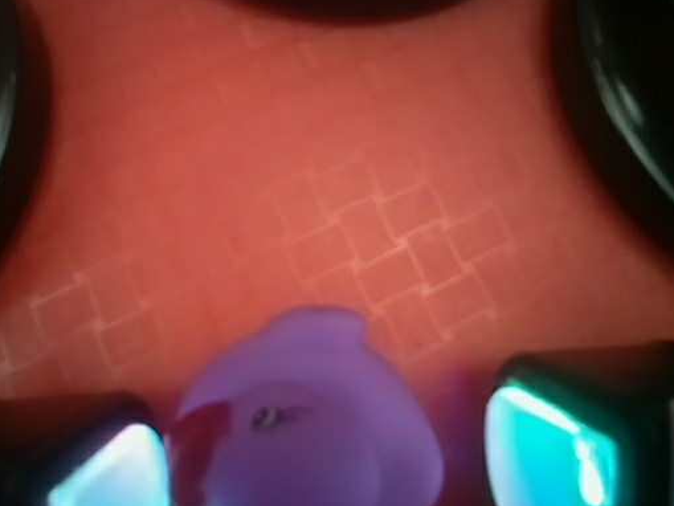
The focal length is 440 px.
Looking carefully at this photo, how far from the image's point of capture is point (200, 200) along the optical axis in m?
0.070

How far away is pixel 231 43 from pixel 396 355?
6.0 cm

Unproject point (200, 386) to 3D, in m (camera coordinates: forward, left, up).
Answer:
(0.065, 0.021, -0.020)

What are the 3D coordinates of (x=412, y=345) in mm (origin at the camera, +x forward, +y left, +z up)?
(68, -12, -14)

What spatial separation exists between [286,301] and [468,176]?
1.43 inches

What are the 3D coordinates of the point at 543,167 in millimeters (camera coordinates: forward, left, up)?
(74, -35, 15)

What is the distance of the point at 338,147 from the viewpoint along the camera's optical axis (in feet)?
0.239

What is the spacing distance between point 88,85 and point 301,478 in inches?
2.87

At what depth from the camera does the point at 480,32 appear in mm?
78

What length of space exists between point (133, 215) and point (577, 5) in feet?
0.261

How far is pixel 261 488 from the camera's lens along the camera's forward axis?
63 mm

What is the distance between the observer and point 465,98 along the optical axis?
7.6cm

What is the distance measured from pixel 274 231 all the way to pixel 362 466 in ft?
0.125

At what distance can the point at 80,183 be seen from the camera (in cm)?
6.9

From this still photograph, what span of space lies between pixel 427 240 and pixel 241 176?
3.2 cm

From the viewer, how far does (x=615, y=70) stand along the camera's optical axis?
0.064m

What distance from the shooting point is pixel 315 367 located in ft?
0.222

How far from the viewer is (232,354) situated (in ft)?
0.216
